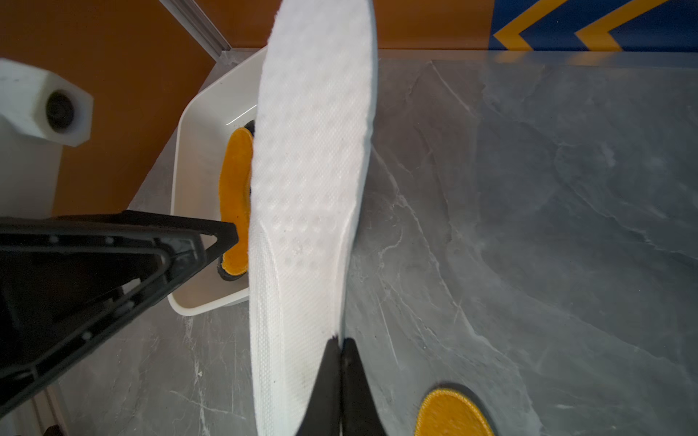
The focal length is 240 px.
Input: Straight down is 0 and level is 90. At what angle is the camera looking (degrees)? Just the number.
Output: 29
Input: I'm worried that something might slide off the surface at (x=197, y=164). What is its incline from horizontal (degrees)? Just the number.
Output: 72
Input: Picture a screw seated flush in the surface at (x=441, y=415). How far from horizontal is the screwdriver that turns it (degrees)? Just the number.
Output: 84
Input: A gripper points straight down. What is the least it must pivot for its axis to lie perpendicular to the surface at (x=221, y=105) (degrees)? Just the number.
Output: 82
